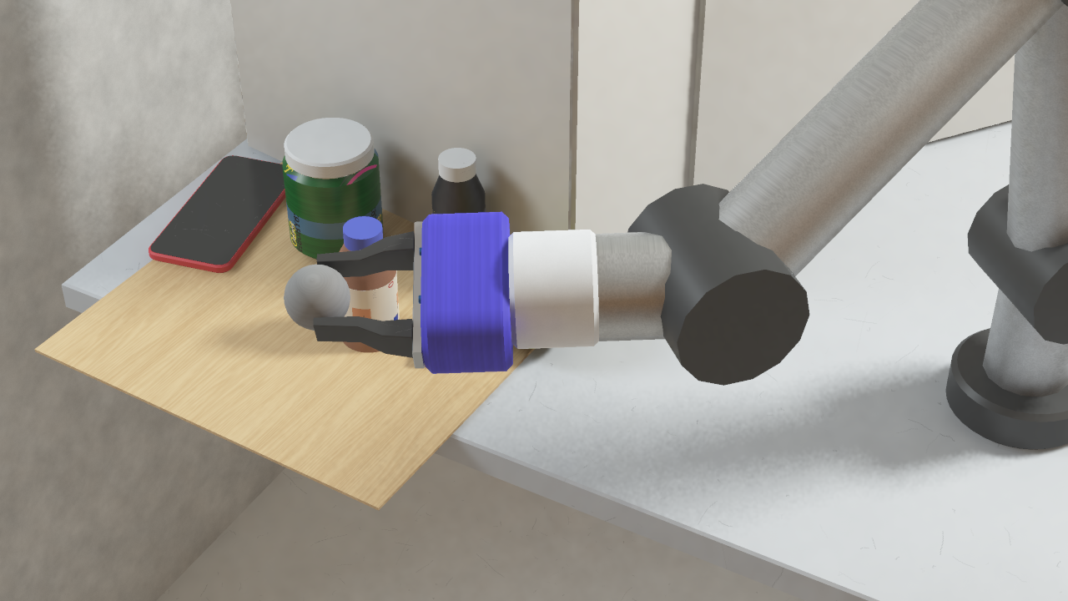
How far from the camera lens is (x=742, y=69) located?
1.448 m

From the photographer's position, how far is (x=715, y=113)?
1.463 m

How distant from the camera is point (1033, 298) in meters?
1.187

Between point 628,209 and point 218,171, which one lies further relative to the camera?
point 218,171

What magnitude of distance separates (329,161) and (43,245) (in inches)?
24.74

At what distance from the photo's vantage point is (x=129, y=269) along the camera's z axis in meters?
1.450

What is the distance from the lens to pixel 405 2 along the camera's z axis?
4.471 ft

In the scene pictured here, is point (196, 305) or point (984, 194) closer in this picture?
point (196, 305)

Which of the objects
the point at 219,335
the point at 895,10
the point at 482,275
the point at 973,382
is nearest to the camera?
the point at 482,275

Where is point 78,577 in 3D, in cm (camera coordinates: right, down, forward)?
(-56.6, 34.4, 214.9)

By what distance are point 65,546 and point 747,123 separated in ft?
3.527

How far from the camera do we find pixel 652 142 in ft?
4.678

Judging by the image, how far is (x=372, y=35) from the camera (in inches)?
55.38

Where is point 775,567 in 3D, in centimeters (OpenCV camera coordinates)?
(16.6, 18.4, 119.0)

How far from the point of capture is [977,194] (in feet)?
5.038

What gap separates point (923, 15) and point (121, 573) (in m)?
1.518

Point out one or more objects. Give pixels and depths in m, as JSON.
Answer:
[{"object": "ball", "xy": [316, 295], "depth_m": 1.021}, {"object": "phone", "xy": [222, 215], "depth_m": 1.492}]

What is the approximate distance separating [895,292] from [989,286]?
0.259ft
